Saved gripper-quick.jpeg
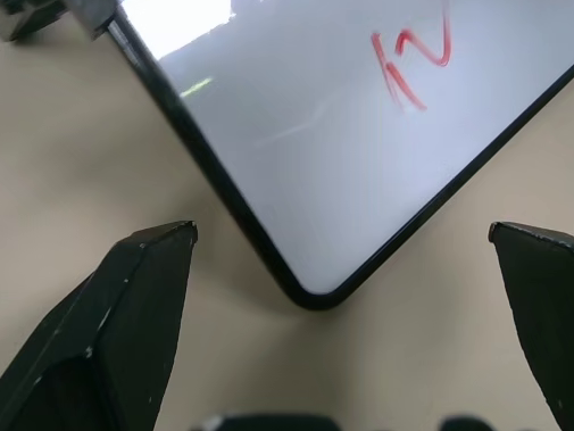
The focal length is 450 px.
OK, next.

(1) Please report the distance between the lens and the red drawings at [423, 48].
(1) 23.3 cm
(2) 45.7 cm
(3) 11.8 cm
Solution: (3)
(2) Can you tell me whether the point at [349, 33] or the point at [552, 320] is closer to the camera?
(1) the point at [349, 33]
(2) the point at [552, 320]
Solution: (2)
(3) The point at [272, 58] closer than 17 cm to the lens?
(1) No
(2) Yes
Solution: (2)
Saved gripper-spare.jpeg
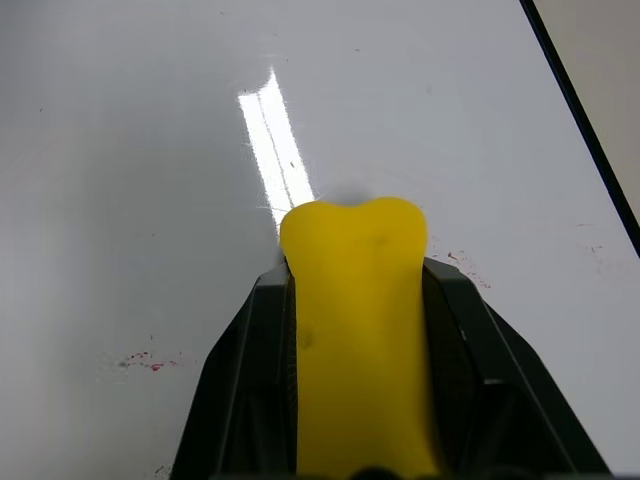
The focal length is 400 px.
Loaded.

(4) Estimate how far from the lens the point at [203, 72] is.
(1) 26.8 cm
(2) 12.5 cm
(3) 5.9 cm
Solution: (2)
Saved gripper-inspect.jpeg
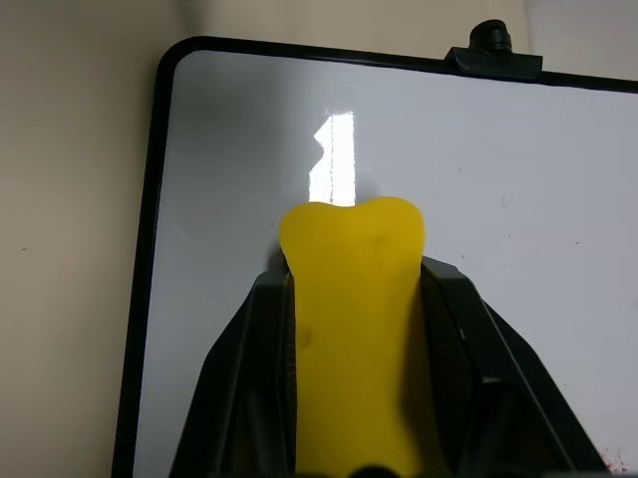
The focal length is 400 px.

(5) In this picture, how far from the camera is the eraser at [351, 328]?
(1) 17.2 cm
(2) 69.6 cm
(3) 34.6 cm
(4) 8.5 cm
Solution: (4)
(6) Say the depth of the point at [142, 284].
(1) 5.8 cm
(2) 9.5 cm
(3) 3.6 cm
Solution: (2)
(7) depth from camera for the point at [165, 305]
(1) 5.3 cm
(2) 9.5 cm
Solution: (2)
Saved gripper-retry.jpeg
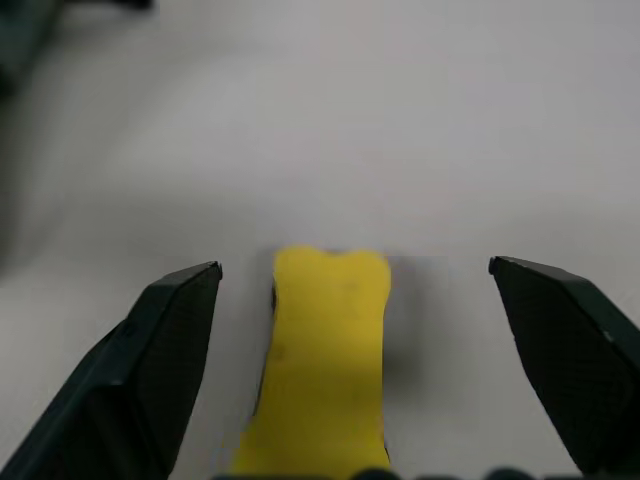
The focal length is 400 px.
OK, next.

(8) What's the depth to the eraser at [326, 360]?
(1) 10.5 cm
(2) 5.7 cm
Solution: (1)
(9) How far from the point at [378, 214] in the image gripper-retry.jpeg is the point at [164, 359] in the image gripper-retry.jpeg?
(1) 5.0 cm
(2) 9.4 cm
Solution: (2)
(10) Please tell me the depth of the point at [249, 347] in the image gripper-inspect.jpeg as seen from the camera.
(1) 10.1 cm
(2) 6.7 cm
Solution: (2)
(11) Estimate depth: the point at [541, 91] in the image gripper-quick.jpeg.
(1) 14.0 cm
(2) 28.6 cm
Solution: (1)
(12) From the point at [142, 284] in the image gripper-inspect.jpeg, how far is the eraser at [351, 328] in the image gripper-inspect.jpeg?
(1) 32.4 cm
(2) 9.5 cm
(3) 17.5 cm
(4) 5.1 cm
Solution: (4)
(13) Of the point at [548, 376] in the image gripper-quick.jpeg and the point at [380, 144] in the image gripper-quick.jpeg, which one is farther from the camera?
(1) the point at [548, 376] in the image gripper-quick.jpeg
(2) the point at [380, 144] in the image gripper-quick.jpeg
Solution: (2)
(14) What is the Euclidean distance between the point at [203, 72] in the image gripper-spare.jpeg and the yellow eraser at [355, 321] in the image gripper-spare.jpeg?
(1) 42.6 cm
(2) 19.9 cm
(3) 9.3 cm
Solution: (3)
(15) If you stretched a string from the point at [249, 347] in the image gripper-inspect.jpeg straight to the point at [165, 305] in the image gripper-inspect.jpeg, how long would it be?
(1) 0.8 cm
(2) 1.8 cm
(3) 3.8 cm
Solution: (3)
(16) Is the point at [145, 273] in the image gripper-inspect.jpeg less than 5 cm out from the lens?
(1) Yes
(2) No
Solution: (2)
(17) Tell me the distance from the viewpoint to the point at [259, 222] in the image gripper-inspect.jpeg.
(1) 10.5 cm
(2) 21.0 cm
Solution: (1)
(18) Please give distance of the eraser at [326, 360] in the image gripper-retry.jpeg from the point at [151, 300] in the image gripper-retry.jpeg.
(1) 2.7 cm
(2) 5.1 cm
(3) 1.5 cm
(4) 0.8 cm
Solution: (2)
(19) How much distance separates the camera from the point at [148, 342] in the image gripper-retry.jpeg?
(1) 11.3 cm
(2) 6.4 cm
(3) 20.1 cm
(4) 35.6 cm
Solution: (2)
